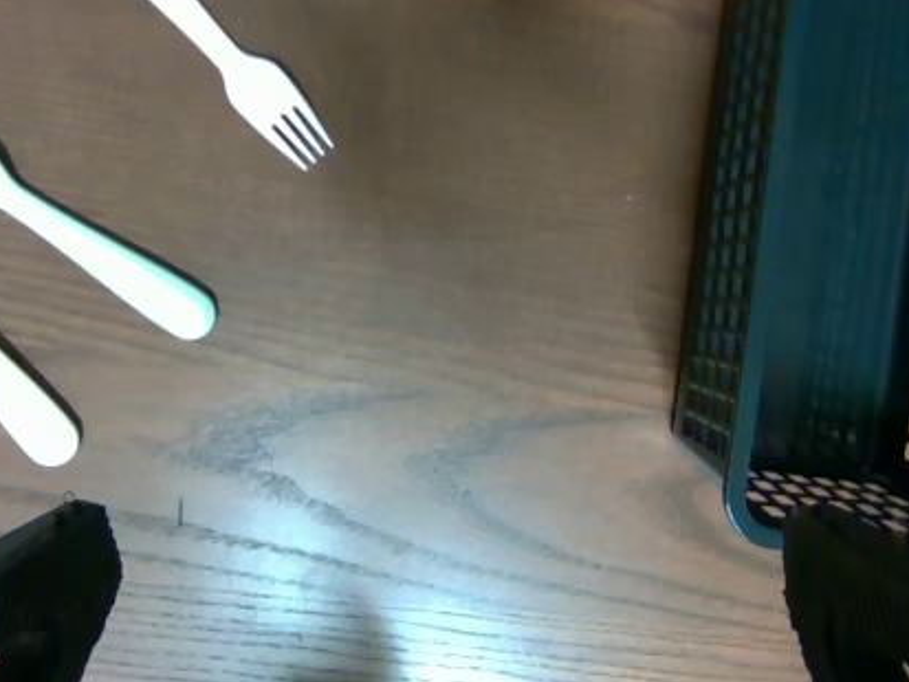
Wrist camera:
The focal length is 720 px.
Measured along the approach axis, the fingertips are short of the black basket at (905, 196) by 254 mm.
The sideways correction needed to align the end effector with the black basket is 223 mm to the right.
